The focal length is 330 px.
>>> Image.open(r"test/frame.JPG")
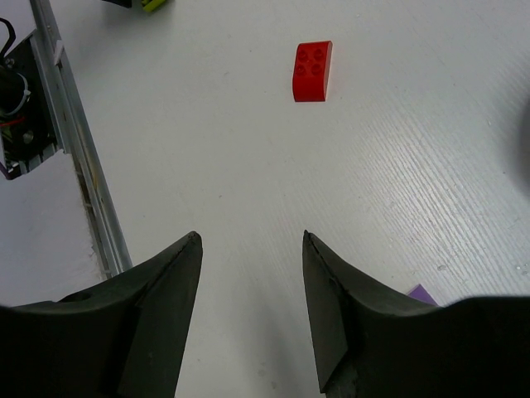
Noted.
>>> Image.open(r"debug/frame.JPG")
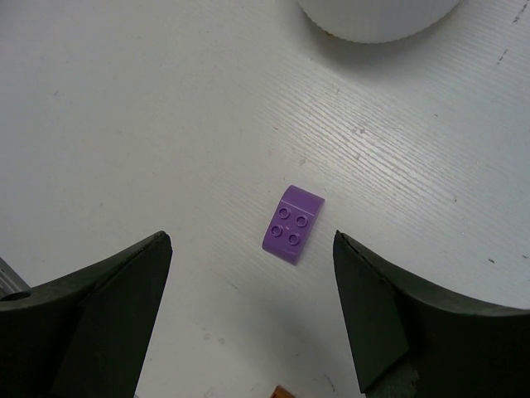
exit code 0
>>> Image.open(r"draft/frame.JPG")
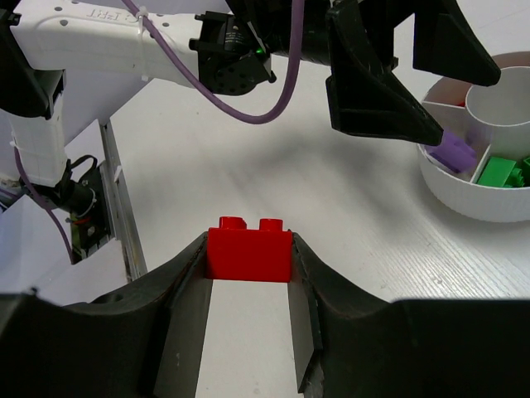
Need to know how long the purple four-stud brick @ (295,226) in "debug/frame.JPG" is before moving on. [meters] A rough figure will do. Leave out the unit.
0.06
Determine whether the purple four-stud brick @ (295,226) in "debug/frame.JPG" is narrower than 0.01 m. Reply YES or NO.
NO.
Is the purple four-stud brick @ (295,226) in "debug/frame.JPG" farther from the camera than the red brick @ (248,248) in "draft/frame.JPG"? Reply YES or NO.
YES.
